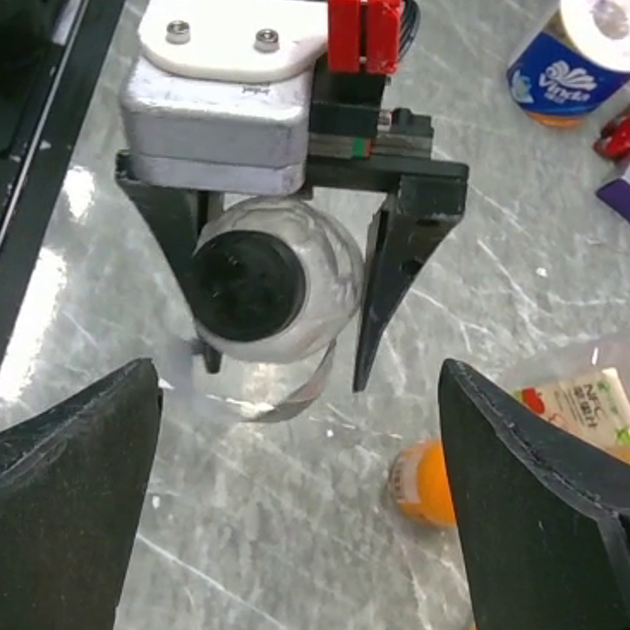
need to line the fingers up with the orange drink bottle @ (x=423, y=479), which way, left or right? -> right
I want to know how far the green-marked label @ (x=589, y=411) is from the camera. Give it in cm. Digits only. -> 45.9
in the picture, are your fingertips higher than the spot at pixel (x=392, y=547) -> yes
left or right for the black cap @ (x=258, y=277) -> left
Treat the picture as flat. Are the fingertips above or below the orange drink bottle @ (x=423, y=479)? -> above
